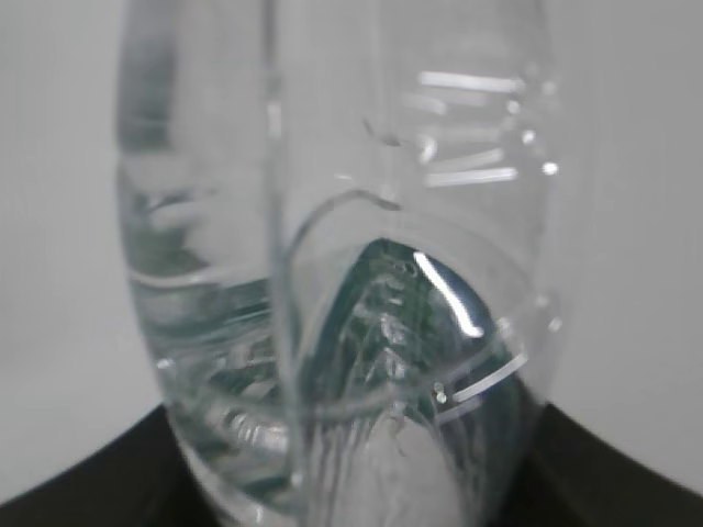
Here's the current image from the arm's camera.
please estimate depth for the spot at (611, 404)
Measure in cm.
about 30.0 cm

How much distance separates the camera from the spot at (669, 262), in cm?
about 30.8 cm

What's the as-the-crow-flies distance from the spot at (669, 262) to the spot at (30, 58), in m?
about 0.348 m

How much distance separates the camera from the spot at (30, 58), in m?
about 0.254 m

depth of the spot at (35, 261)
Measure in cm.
about 26.4 cm

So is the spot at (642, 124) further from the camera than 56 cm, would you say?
no

